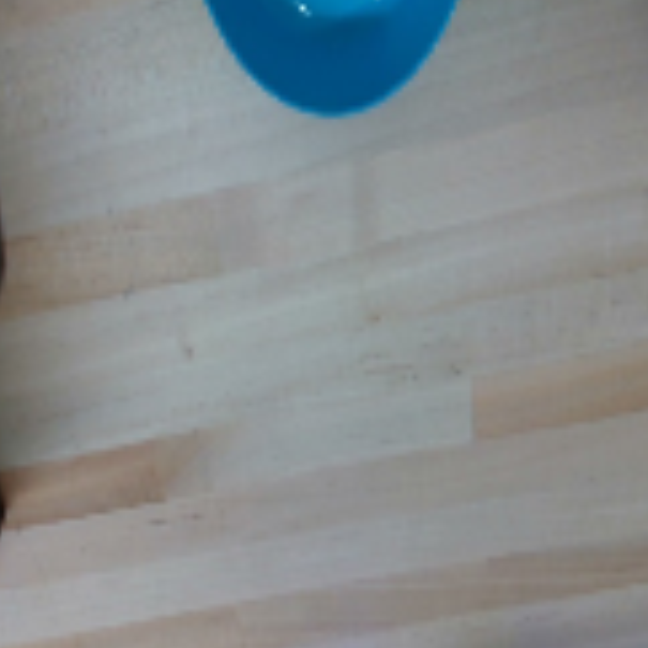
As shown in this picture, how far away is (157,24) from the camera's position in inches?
12.48

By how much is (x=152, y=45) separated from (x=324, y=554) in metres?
0.25

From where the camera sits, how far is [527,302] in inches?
14.28

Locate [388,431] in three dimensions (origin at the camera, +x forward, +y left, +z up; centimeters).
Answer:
(39.3, -3.8, -4.8)

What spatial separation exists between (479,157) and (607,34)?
71 millimetres

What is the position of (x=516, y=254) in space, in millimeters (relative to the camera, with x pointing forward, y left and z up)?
(353, -103, 28)

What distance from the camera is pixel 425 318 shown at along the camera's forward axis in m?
0.37

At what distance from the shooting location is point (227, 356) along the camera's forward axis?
37.6 centimetres

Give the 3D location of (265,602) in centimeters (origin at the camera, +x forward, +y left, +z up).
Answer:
(43.9, 3.9, -13.8)

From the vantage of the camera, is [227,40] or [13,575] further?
[13,575]

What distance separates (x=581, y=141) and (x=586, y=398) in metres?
0.12

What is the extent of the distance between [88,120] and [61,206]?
0.04 metres

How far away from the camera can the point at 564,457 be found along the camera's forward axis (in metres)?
0.40

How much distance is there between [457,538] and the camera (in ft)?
1.37

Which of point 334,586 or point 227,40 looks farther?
point 334,586

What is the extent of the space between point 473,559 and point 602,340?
0.13m

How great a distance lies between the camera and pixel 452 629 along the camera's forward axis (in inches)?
17.45

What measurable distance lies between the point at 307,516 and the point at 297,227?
0.14 m

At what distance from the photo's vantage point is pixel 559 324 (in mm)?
367

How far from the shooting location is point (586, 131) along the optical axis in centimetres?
33.0
